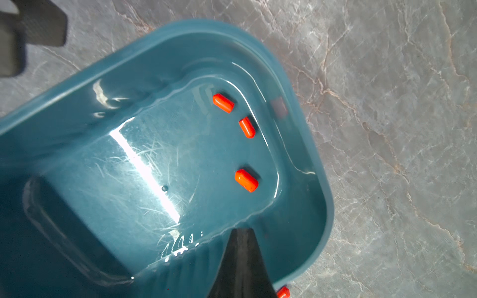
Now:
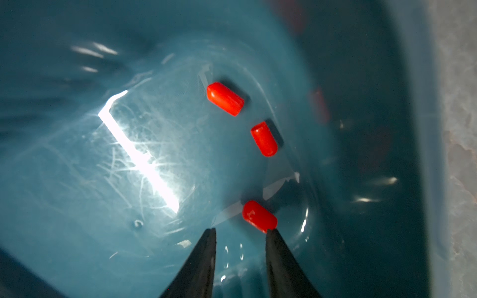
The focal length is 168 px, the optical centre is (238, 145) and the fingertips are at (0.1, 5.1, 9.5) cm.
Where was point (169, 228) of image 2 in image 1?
[186, 190]
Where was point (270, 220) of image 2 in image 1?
[253, 182]
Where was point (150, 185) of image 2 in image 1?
[175, 159]
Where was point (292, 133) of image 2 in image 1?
[263, 123]
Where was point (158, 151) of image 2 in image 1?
[182, 136]
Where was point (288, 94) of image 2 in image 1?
[259, 99]
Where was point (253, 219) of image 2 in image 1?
[241, 182]
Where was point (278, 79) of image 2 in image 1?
[253, 90]
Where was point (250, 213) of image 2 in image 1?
[239, 178]
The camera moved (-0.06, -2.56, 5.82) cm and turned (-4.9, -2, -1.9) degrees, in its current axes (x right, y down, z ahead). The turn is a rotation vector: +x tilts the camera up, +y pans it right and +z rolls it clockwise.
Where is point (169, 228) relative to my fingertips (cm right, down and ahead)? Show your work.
In image 1: (186, 190)
Lens distortion: small
With the camera's turn undone = (186, 190) rotated by (4.9, 2, 1.9) degrees = (192, 173)
Disparity in y = 173 − 228 = -55 px
Pixels from centre = 173 − 145 = 28 px
Depth = (focal length × move down − pixels from centre × move ahead) / disparity = (168 × (-2.56) − 28 × 5.82) / (-55) = (-430.08 − 162.96) / (-55) = -593.04 / (-55) = 10.8 cm
Right of the camera ≈ -4.5 cm
Down from the camera ≈ 5.0 cm
From the fingertips = (right, down, depth) − fingertips = (-4.5, 5.0, 10.8) − (0.1, 5.1, 9.5) = (-4.6, -0.1, 1.3) cm
Between the fingers? maybe
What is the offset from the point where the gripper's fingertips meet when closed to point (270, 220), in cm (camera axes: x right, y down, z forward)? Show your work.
In image 1: (253, 182)
Lens distortion: small
With the camera's turn undone = (253, 182) rotated by (4.9, 2, 1.9) degrees = (258, 168)
Disparity in y = 168 − 220 = -52 px
Pixels from centre = 168 − 145 = 23 px
Depth = (focal length × move down − pixels from centre × move ahead) / disparity = (168 × (-2.56) − 23 × 5.82) / (-52) = (-430.08 − 133.86) / (-52) = -563.94 / (-52) = 10.8 cm
Right of the camera ≈ 2.1 cm
Down from the camera ≈ 4.5 cm
From the fingertips = (right, down, depth) − fingertips = (2.1, 4.5, 10.8) − (0.1, 5.1, 9.5) = (2.0, -0.6, 1.3) cm
Between the fingers? maybe
